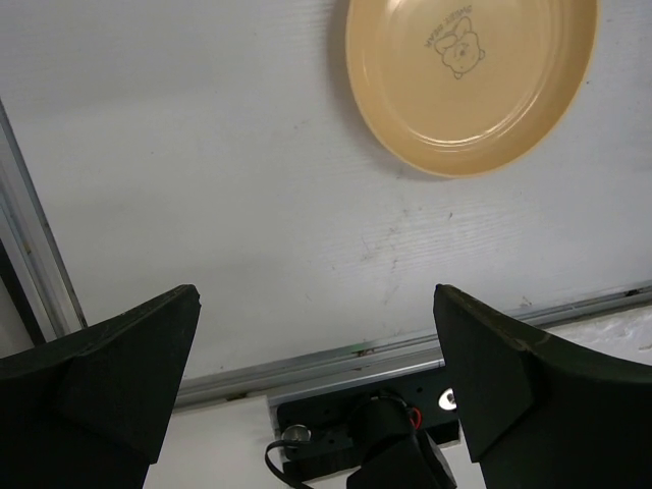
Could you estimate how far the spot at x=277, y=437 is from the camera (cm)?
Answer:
Approximately 40.9 centimeters.
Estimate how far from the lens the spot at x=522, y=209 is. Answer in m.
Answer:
Approximately 0.373 meters.
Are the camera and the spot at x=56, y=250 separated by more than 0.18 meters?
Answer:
Yep.
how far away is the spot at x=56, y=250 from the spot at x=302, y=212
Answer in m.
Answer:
Approximately 0.196 meters.
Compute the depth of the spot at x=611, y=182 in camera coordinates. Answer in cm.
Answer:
Approximately 38.3 centimeters.
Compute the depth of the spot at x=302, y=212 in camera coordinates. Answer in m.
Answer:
Approximately 0.334 meters.
